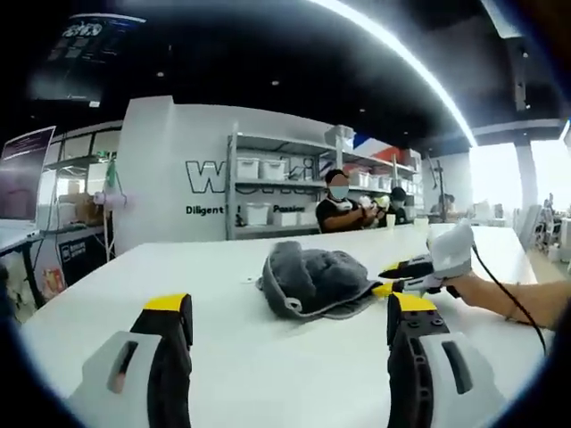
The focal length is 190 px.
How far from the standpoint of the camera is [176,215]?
2271 millimetres

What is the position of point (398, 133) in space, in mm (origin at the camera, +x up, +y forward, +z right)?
(1968, 3764, 2689)

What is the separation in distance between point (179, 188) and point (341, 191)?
208.4cm

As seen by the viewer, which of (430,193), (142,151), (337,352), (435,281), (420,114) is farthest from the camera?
(430,193)

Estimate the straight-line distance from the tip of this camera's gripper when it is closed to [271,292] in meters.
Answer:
0.154

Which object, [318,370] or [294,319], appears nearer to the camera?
[318,370]

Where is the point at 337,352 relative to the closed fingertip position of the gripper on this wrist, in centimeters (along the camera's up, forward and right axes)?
(-11.2, 4.8, 6.0)

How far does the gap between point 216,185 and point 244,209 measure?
1.749 feet

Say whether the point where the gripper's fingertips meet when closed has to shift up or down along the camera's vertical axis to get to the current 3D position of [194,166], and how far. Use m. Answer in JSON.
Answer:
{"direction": "up", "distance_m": 0.719}

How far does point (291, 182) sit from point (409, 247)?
1776 millimetres

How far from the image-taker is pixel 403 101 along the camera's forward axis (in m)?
2.531

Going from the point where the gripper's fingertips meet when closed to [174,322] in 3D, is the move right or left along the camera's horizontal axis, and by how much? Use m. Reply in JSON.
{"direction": "left", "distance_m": 0.055}

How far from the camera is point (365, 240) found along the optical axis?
3.090ft

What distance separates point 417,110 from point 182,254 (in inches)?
168.95

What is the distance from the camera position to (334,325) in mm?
232

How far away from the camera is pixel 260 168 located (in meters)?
2.292

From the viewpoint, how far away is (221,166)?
2.564 m

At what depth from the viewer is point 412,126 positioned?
335.1 centimetres

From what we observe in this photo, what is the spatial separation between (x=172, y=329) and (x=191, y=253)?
0.696 m

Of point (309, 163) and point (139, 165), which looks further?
point (309, 163)

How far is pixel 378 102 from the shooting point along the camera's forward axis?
8.782 ft

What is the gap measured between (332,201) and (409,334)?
1.782 meters

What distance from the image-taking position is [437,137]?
3.665 m

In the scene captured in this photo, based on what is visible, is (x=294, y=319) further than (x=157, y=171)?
No

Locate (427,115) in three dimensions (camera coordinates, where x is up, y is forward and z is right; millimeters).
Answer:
(2106, 2818, 2987)

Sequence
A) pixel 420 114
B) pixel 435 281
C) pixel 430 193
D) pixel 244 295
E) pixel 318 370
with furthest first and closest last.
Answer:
pixel 430 193
pixel 420 114
pixel 244 295
pixel 435 281
pixel 318 370

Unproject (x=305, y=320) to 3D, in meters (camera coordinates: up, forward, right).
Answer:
(-0.161, 0.253, 0.026)
